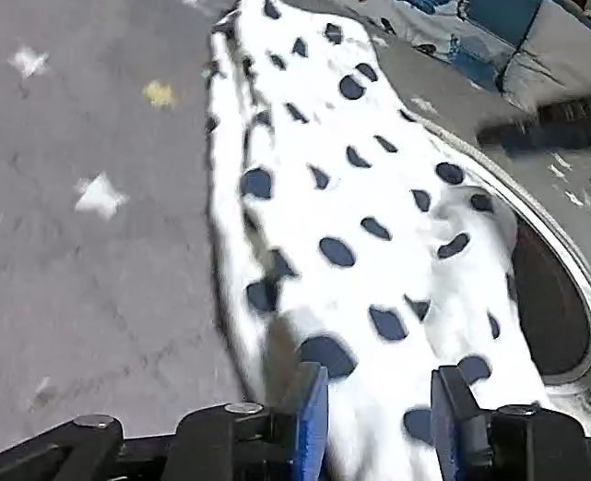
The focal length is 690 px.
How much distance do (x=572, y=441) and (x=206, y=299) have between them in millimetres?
207

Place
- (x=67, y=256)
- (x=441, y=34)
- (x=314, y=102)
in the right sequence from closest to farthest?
(x=67, y=256) → (x=314, y=102) → (x=441, y=34)

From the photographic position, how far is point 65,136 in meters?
0.307

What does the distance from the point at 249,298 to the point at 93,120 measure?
12.3 centimetres

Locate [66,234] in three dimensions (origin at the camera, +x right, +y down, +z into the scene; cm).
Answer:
(-9.2, -0.1, 26.4)

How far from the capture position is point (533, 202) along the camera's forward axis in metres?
0.558

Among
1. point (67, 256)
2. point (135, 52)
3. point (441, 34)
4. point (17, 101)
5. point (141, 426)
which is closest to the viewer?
point (141, 426)

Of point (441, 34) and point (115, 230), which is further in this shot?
point (441, 34)

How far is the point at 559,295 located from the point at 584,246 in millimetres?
122

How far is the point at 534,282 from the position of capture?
1.483ft

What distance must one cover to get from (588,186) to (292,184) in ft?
1.506

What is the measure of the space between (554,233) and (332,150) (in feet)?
0.745

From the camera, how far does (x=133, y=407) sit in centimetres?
22.4

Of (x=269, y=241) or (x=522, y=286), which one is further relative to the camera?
(x=522, y=286)

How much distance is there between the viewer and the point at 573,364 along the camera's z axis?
1.306 ft

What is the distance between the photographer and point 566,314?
0.440 metres

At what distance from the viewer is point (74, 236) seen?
26.6 centimetres

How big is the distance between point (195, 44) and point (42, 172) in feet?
0.647

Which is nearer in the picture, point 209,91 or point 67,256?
point 67,256

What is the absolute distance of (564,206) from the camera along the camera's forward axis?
1.975 ft

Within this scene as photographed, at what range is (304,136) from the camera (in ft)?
1.353

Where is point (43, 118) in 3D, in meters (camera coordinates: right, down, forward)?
(-0.121, -0.056, 0.307)

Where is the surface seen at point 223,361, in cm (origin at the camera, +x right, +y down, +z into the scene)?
(-2.8, 4.6, 26.0)
